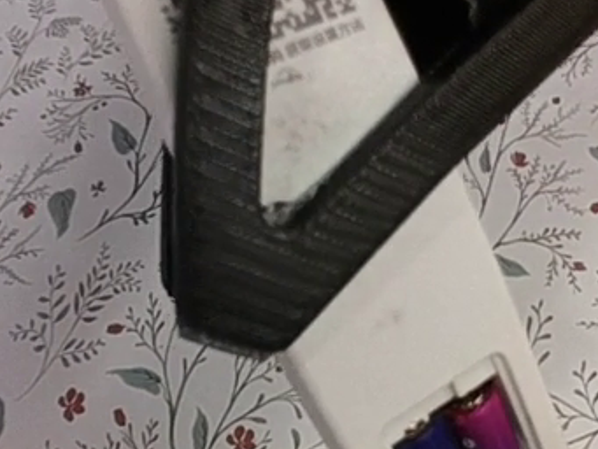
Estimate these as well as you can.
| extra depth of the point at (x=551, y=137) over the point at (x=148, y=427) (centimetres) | 7.1 |
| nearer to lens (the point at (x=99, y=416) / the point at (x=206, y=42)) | point at (x=206, y=42) |
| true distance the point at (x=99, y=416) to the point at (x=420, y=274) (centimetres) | 26.4 |
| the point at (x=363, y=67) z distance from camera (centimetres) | 8.0 |
